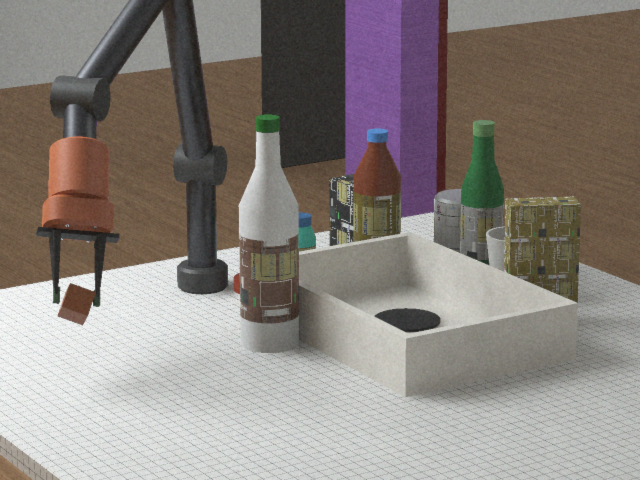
(1) Quick one: how much further out is the point at (306,168) than the cube @ (76,304)?
A) 13.8m
B) 3.8m
C) 7.2m
D) 2.0m
Solution: B)
(2) If I drew a straight line from the cube @ (76,304) to the coaster @ (410,319), how long would it be?
A) 1.1m
B) 5.1m
C) 2.3m
D) 0.5m
Solution: D)
(3) For this image, determine the depth of the box @ (544,242).
A) 12.3m
B) 2.7m
C) 5.8m
Solution: B)
